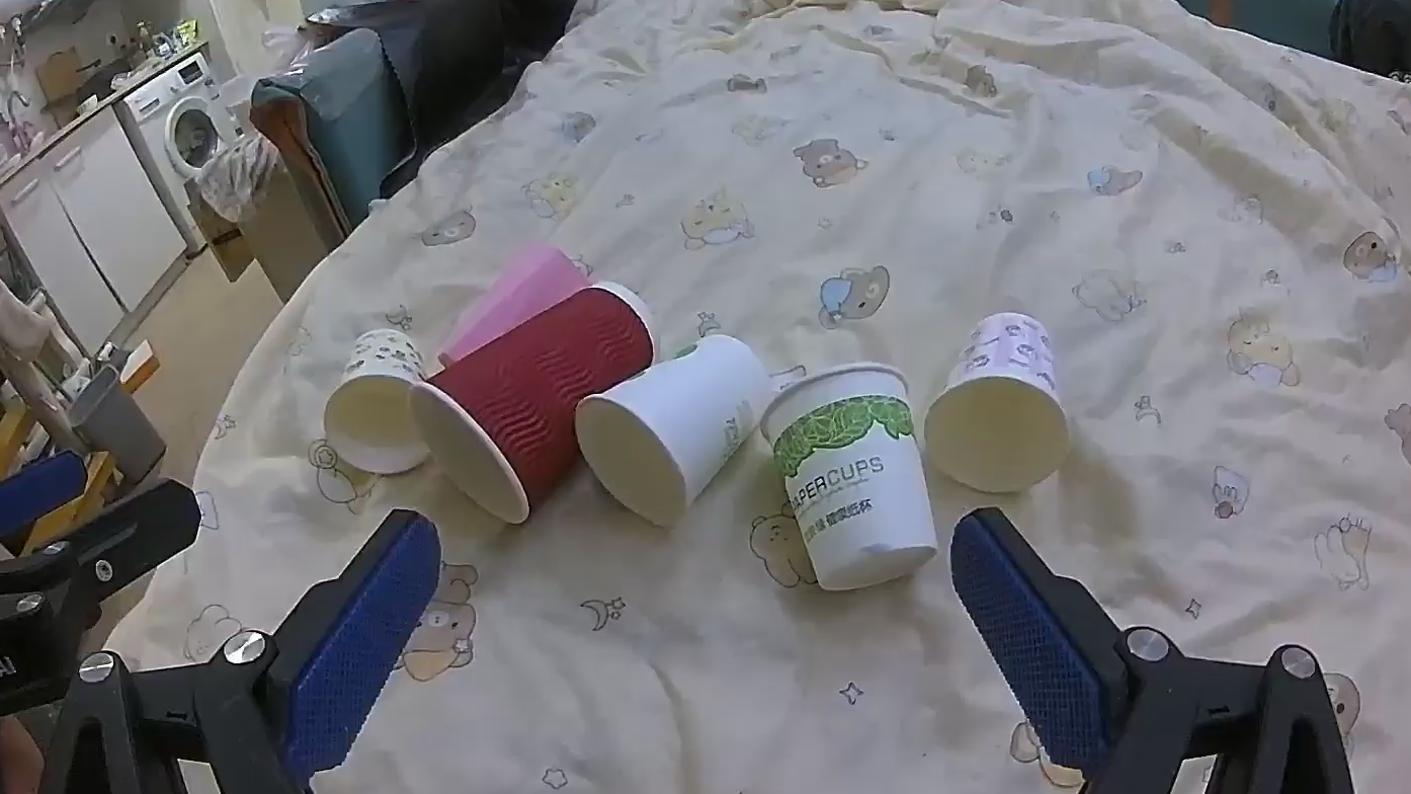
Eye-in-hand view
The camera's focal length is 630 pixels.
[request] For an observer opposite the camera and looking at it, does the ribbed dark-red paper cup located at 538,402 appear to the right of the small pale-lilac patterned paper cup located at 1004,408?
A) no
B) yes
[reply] B
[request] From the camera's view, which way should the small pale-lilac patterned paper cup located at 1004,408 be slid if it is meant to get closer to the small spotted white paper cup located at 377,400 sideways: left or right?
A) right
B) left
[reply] B
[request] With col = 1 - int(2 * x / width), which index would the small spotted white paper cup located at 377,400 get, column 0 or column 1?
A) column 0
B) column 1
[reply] B
